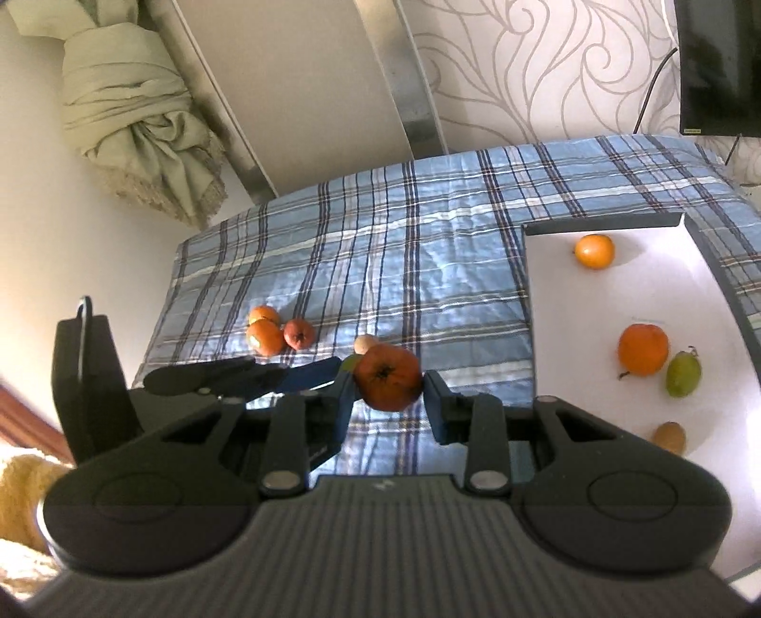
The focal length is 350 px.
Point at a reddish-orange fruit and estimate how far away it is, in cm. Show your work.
Position in the image: (386, 376)
Edge pixels: (359, 390), (419, 364)
Size in the image = √((419 - 359)² + (390 - 364)²) = 65 px
Real size ≈ 2.5 cm
Distance from the camera = focal length · real size / size in the image = 350 · 2.5 / 65 = 13.5 cm
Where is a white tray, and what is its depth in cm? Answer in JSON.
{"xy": [667, 280], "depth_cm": 23.9}
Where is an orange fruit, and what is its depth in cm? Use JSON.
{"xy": [595, 249], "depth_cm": 26.7}
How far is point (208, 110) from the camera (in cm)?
52.8
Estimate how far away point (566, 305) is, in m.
0.267
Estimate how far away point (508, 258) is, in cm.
33.2
